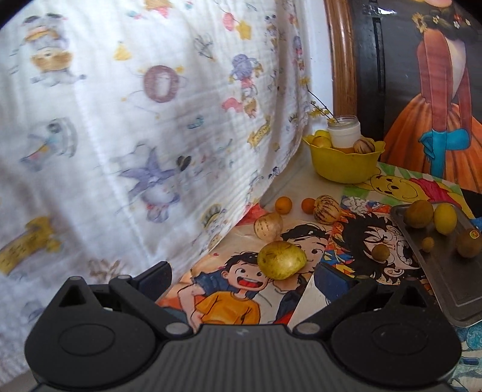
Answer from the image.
Suppose you list the objects from nearest to farthest relative to the camera. Is the tiny brown fruit at (427, 243) listed earlier than the white jar?
Answer: yes
Would rotating the camera to the left push the white jar further from the centre of view?
Answer: yes
In standard image coordinates, is the x value of the tiny brown fruit at (427, 243) less than half the image width?
Answer: no
Suppose the image is mirrored across its horizontal midline. Is the yellow plastic bowl at (343, 164) then right or left of centre?
Answer: right
Which half of the frame is the worse place to drop a tool that must not touch the tiny brown fruit at (427, 243), right or left?
Answer: right
Drag the white jar horizontally toward the nearest side edge of the frame. Which of its sides is at the back, left or right?
Answer: left
